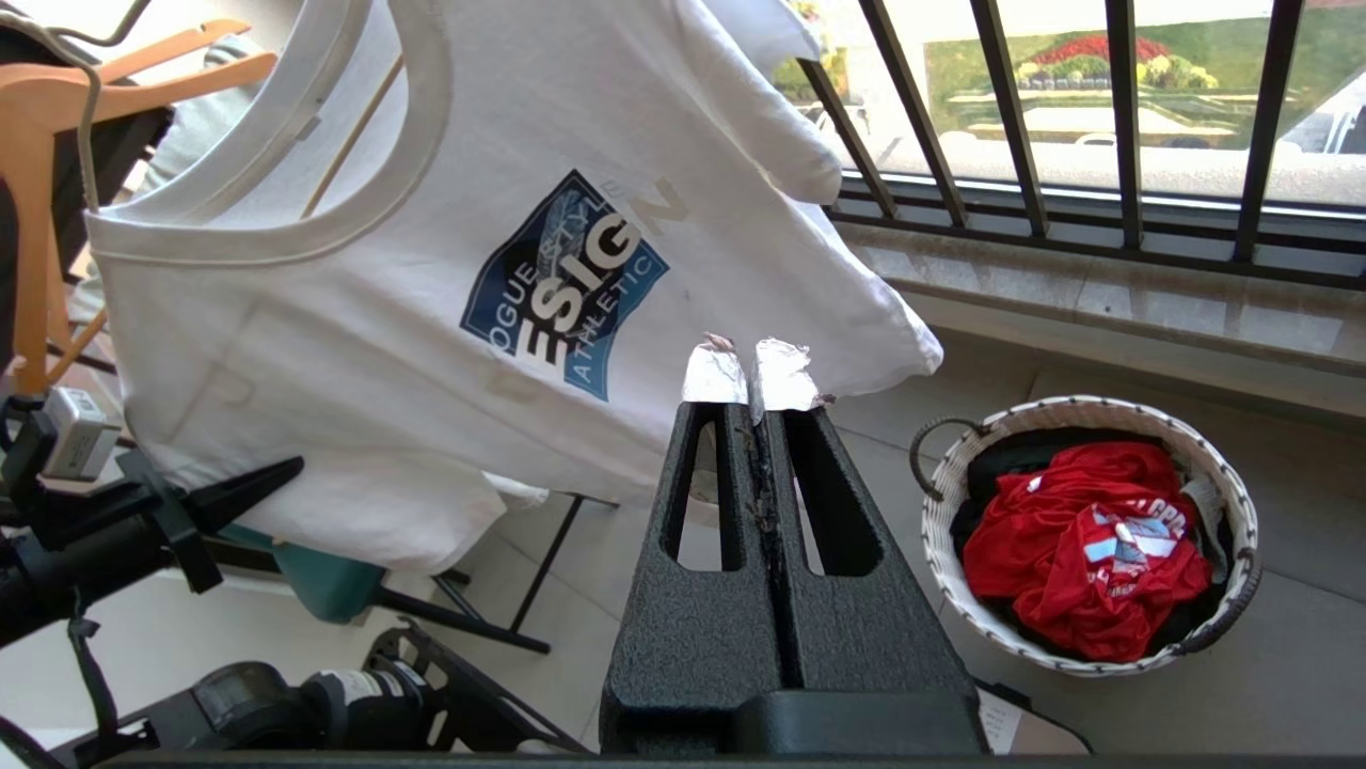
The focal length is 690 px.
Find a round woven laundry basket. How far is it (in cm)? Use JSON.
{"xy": [1074, 409], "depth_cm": 94.1}
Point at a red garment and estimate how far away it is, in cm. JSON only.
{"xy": [1079, 548], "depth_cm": 84.7}
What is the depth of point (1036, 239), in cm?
104.2
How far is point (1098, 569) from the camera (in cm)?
82.5
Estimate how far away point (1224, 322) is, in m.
0.91
